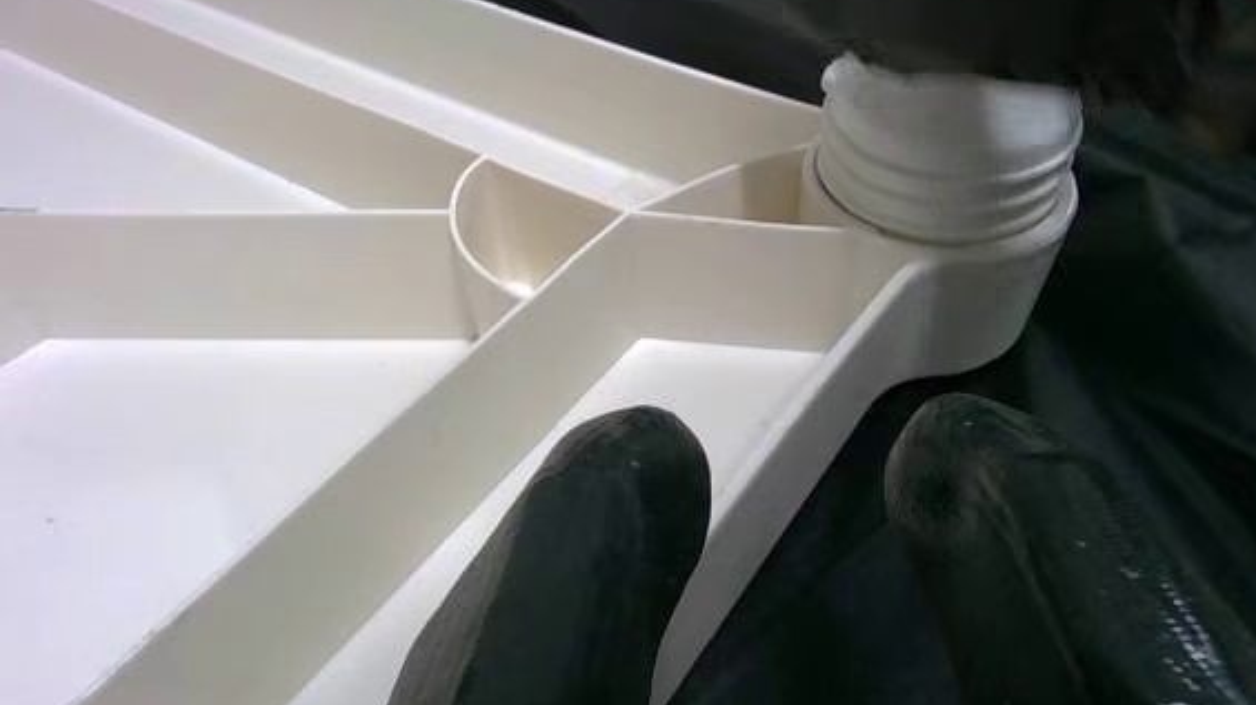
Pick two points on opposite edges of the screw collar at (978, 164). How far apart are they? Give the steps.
Real size ≈ 4.3 cm
Edges: (817, 138), (1067, 179)
Apparent size = √((1067 − 817)² + (179 − 138)²) = 253 px
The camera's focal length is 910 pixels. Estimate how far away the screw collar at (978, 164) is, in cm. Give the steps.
Depth = focal length × real size / apparent size = 910 × 4.3 / 253 = 15.5 cm
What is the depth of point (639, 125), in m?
0.203
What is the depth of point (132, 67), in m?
0.237
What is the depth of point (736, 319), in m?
0.174
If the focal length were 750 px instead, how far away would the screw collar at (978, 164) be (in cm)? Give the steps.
Depth = focal length × real size / apparent size = 750 × 4.3 / 253 = 12.7 cm
